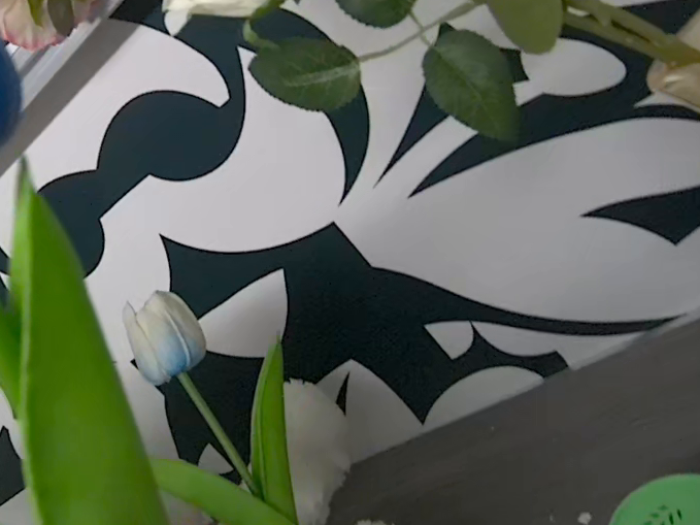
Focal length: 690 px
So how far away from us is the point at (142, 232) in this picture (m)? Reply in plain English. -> The point at (142, 232) is at a depth of 0.531 m.
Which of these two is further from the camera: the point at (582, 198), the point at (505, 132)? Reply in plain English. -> In this photo, of the point at (582, 198) and the point at (505, 132), the more distant one is the point at (582, 198).
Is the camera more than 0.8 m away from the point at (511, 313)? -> No.
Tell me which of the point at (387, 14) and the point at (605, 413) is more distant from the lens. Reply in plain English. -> From the camera's viewpoint, the farther of the point at (387, 14) and the point at (605, 413) is the point at (605, 413).
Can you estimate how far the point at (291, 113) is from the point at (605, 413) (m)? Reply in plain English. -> Measured point to point, the point at (605, 413) and the point at (291, 113) are 0.272 m apart.
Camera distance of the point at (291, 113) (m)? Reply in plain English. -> Judging by eye, the point at (291, 113) is 0.481 m from the camera.
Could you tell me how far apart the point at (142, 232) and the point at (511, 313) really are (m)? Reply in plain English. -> Measured point to point, the point at (142, 232) and the point at (511, 313) are 0.283 m apart.
